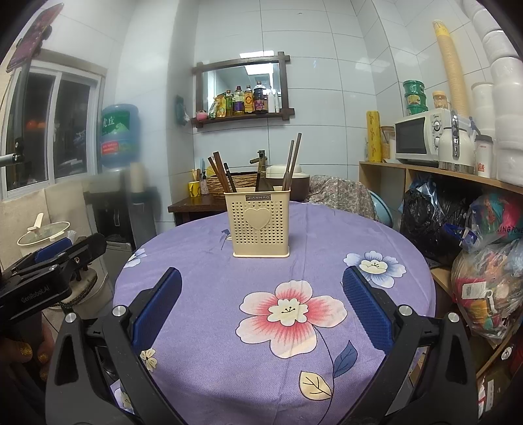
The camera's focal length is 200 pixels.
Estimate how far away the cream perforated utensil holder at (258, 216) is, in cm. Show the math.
Actual size ≈ 12.9 cm
Opposite edges: (229, 221), (288, 221)
Size in the image = 288 - 229 = 59 px
Depth = focal length · actual size / size in the image = 200 · 12.9 / 59 = 43.7 cm
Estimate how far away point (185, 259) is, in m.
0.451
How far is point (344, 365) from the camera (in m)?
0.166
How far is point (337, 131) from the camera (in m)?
1.334
